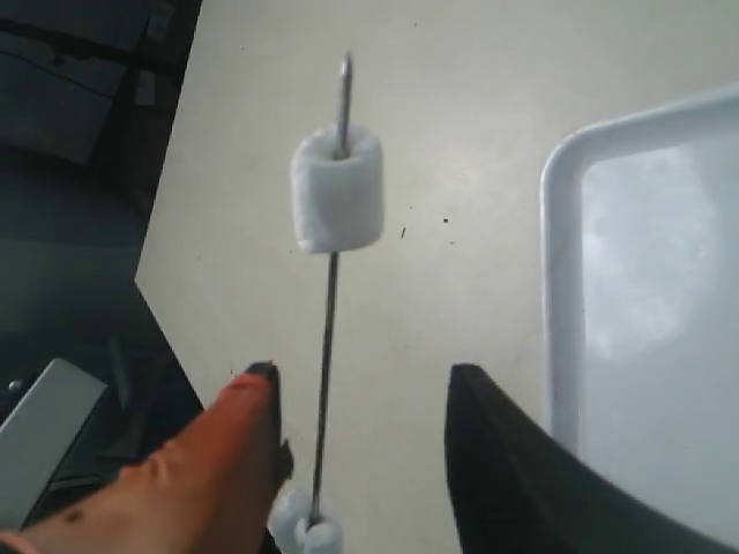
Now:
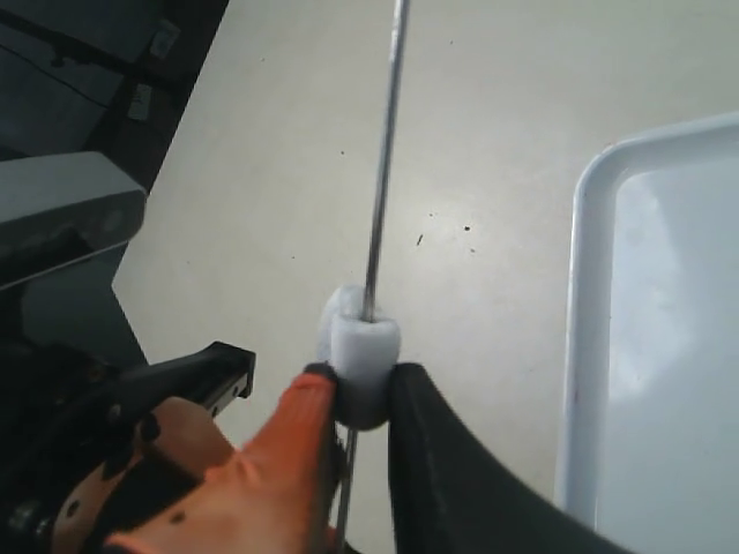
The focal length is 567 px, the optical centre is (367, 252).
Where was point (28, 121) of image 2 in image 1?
[40, 122]
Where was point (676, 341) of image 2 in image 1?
[644, 333]
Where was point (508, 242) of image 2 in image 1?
[484, 234]
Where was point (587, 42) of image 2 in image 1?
[545, 18]
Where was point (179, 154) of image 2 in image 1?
[179, 149]
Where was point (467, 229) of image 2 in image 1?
[445, 220]
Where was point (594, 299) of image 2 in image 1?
[565, 292]
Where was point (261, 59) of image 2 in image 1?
[242, 48]
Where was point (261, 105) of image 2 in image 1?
[247, 97]
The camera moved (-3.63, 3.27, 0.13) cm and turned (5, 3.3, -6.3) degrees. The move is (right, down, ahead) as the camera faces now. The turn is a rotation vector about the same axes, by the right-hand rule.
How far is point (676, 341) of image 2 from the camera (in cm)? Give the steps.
Same point in image 1: (644, 333)
Lens distortion: small
With the camera's turn undone = (644, 333) rotated by (-5, -3.3, 6.3) degrees = (596, 410)
Parallax in x = 596 − 676 = -80 px
Pixels from centre = 596 − 367 = 229 px
Depth = (focal length × move right − pixels from centre × move ahead) ÷ parallax = (567 × (-3.63) − 229 × 0.13) ÷ (-80) = (-2058.21 − 29.77) ÷ (-80) = -2087.98 ÷ (-80) = 26.1 cm
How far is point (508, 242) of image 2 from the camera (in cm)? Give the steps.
Same point in image 1: (484, 234)
Lens distortion: small
With the camera's turn undone = (484, 234) rotated by (-5, -3.3, 6.3) degrees = (449, 294)
Parallax in x = 449 − 508 = -59 px
Pixels from centre = 449 − 367 = 82 px
Depth = (focal length × move right − pixels from centre × move ahead) ÷ parallax = (567 × (-3.63) − 82 × 0.13) ÷ (-59) = (-2058.21 − 10.66) ÷ (-59) = -2068.87 ÷ (-59) = 35.1 cm
